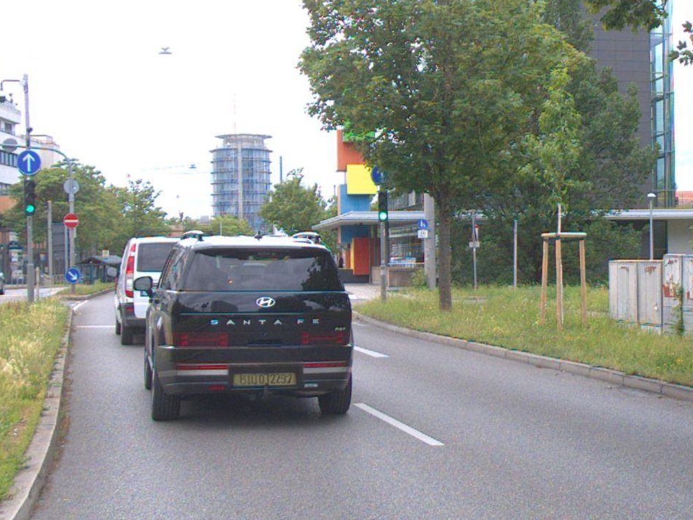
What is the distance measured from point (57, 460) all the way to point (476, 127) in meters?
19.0

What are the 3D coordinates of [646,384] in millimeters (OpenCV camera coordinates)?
(3547, 1417, 13516)

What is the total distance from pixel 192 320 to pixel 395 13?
15.6 meters

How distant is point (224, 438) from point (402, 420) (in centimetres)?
174

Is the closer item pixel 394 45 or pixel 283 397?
pixel 283 397

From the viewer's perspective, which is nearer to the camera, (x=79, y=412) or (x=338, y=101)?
(x=79, y=412)

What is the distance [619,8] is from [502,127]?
1590 centimetres

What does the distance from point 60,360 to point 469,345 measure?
7.15 metres

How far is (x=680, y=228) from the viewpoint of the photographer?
65018mm

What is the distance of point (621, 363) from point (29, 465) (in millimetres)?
8803

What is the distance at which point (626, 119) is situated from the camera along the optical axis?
49159mm

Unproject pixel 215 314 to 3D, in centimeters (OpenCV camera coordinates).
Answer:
(-110, 44, 1014)

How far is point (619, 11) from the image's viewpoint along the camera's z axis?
13.4 m

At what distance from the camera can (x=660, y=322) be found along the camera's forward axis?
19242 millimetres

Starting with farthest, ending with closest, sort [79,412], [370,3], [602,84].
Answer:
1. [602,84]
2. [370,3]
3. [79,412]

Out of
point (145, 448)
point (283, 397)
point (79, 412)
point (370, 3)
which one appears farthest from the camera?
point (370, 3)

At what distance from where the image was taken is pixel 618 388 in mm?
13512

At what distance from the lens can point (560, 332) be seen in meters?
18.6

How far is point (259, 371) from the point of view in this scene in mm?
10282

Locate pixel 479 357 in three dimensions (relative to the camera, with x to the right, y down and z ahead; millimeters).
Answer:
(2093, 1457, 18188)

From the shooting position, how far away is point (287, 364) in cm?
1029

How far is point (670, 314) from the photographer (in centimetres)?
1895

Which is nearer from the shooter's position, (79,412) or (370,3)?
(79,412)
